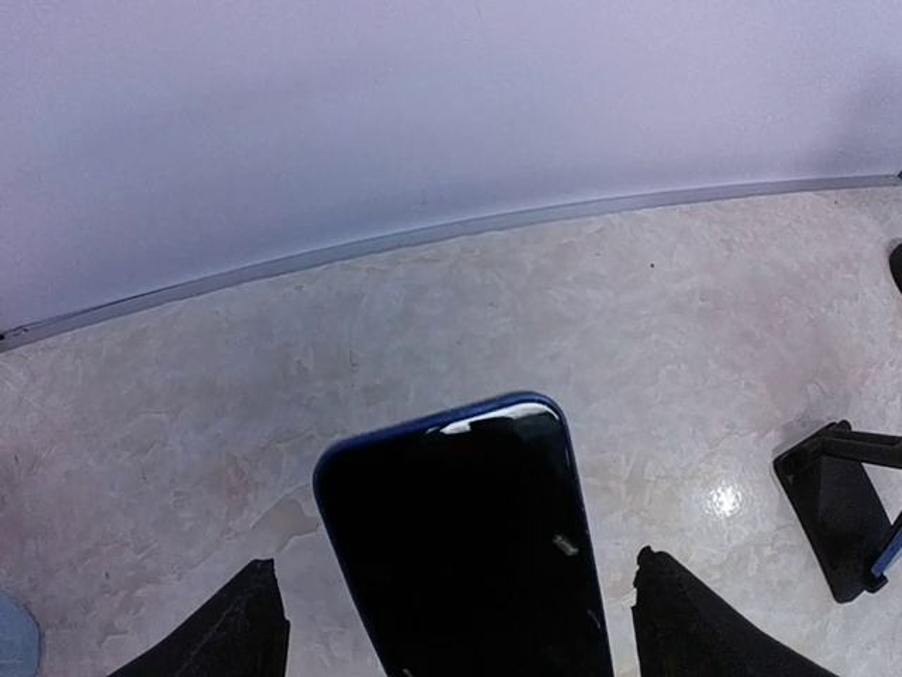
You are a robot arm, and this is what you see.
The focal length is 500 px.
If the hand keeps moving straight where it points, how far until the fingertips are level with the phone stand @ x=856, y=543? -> Roughly 8.6 cm.
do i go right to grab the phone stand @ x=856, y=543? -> Yes.
